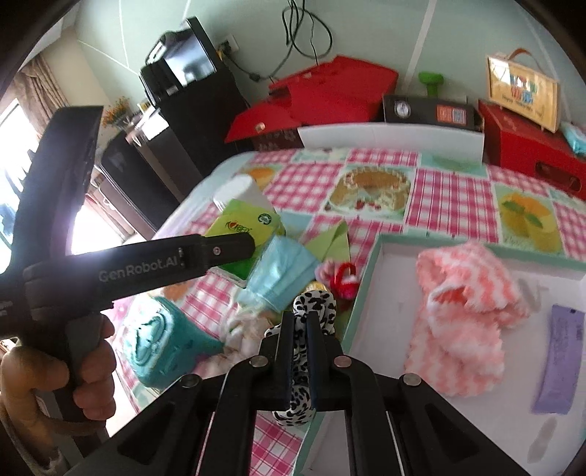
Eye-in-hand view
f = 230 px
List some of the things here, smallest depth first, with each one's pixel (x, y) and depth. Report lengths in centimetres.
1. pink striped cloth: [470, 294]; 11.4 cm
2. green tissue pack: [262, 224]; 16.6 cm
3. red hair tie: [342, 287]; 18.7 cm
4. white cup: [242, 187]; 21.7 cm
5. blue face mask: [284, 268]; 22.0 cm
6. black box: [397, 108]; 31.1 cm
7. red cardboard box: [342, 89]; 36.1 cm

